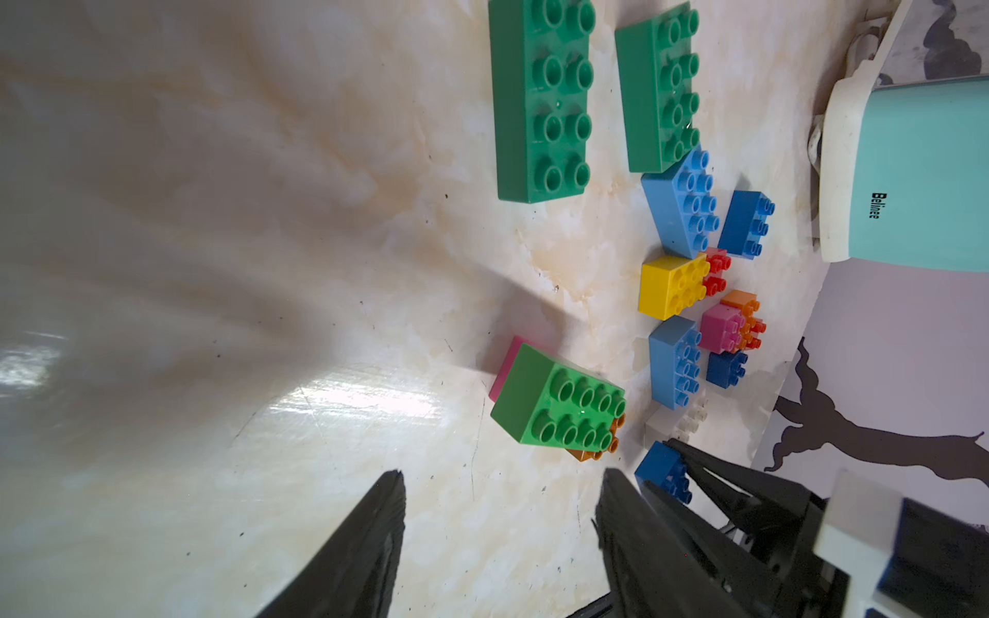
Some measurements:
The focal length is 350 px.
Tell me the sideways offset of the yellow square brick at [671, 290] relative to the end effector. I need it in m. 0.108 right
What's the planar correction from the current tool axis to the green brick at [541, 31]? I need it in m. 0.014 right, then 0.109 up
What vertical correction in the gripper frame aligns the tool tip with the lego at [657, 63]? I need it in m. 0.106 up
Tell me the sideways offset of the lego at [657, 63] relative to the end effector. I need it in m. 0.071 right
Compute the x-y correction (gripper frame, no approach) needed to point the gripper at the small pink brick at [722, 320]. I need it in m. 0.190 right, then 0.060 down
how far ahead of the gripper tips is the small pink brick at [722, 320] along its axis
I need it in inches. 7.4
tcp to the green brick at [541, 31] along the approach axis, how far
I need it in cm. 7.2
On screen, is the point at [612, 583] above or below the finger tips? below
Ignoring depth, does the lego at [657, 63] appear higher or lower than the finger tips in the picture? higher
